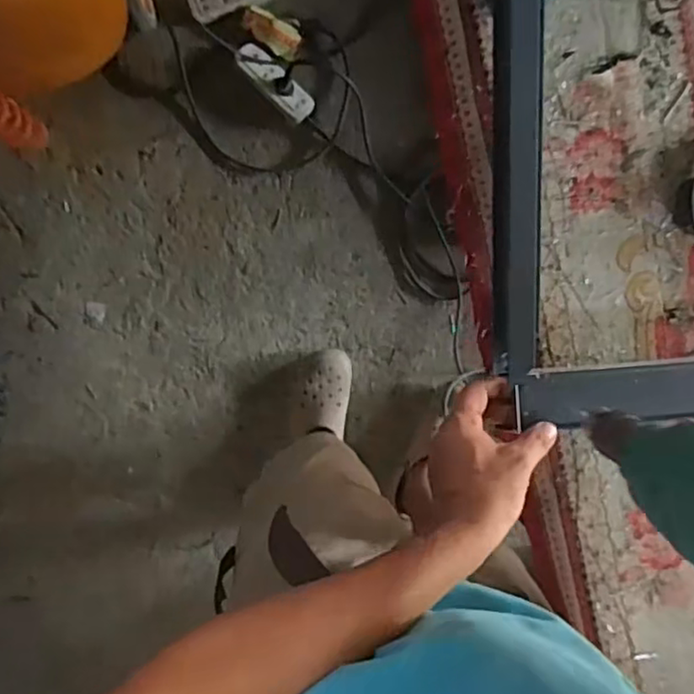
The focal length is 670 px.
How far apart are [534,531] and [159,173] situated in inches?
38.40

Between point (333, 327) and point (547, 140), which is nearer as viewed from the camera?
point (547, 140)

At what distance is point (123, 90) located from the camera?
122.2 centimetres

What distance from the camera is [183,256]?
50.51 inches

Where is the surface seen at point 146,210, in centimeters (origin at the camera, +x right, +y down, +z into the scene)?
(-36.1, -24.5, 127.3)

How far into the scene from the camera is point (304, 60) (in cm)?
121.7

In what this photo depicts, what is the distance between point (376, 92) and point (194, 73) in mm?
319

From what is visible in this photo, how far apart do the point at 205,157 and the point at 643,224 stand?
36.06 inches

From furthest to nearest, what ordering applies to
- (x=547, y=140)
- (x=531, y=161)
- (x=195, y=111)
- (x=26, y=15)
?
(x=195, y=111), (x=26, y=15), (x=547, y=140), (x=531, y=161)

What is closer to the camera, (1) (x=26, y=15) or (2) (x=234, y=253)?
(1) (x=26, y=15)

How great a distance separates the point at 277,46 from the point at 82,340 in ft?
2.10

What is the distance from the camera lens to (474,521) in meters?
0.44

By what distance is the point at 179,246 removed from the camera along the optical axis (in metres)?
1.28

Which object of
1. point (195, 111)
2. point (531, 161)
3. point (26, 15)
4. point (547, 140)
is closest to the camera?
point (531, 161)

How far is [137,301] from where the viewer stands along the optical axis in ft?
4.23

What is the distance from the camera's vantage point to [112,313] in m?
1.29

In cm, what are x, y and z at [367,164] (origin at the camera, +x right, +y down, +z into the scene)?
(4.2, -33.4, 125.1)

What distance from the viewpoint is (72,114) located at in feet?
4.00

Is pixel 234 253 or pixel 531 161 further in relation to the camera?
pixel 234 253

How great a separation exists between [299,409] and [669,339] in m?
0.86

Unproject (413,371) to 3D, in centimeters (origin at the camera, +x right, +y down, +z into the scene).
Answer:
(13.4, 5.1, 130.6)

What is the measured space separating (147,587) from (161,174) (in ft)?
2.54

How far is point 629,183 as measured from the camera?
0.52 metres
